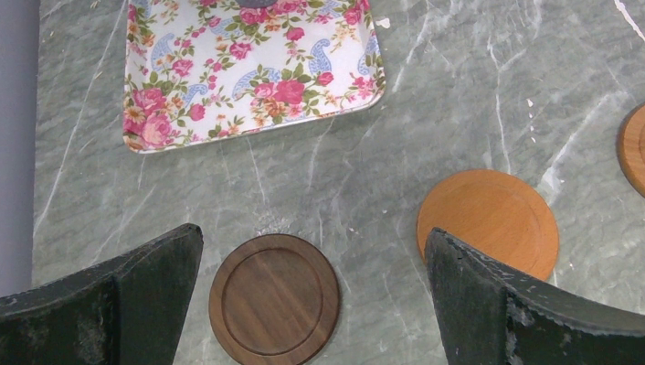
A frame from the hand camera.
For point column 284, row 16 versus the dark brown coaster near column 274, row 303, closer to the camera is the dark brown coaster near column 274, row 303.
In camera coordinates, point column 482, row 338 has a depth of 3.6 inches.
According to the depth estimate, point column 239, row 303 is 10.5 inches from the camera.
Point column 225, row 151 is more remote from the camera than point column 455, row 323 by 8.1 inches.
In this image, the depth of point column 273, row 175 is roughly 11.9 inches.
